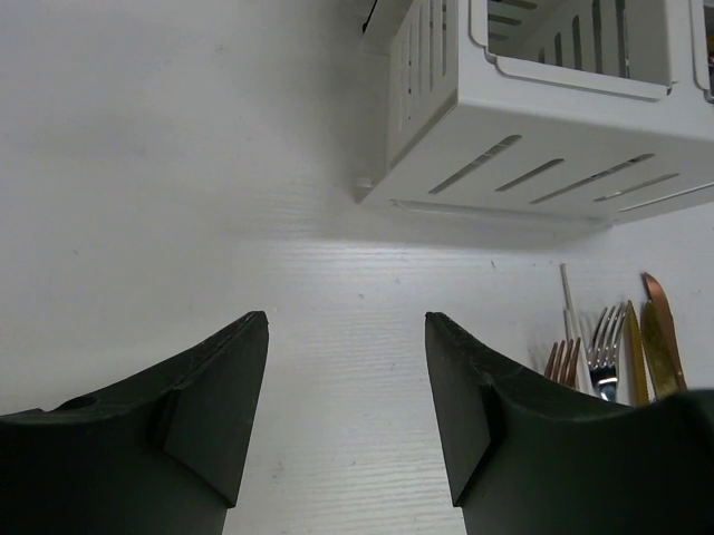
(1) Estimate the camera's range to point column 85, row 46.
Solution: 23.3 centimeters
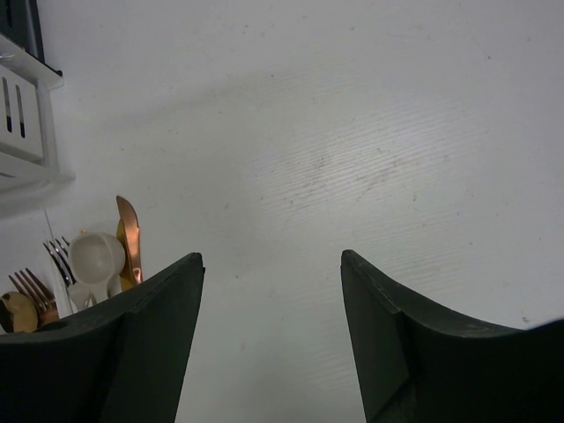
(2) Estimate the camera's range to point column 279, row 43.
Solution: 33.1 centimeters
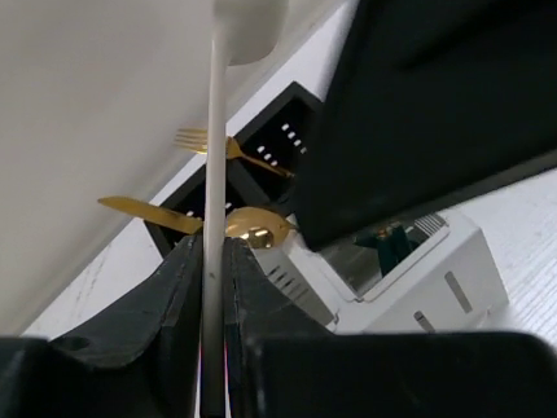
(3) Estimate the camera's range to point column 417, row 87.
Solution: 8.5 centimeters
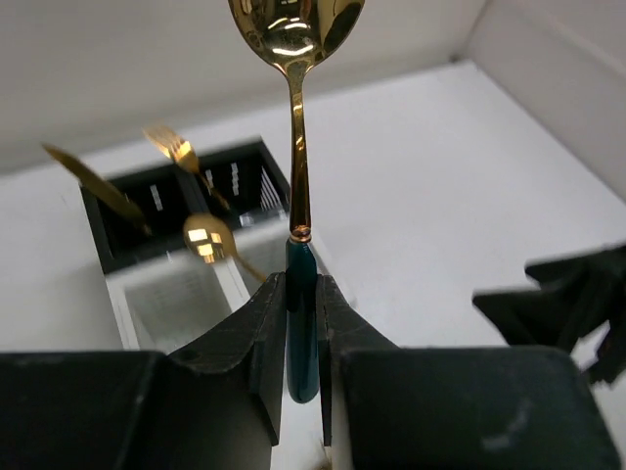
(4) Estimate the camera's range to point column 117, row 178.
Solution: 36.6 centimeters
